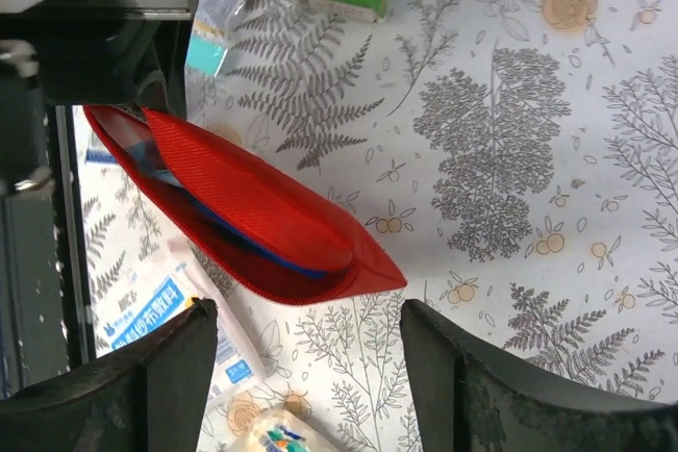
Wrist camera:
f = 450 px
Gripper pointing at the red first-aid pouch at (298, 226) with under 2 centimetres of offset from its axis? Yep.
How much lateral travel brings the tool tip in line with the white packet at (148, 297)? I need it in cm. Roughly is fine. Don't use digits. Eleven centimetres to the left.
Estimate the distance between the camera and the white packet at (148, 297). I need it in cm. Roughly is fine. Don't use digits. Thirty centimetres.
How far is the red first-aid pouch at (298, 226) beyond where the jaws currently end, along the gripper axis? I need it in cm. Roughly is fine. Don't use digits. Three centimetres.
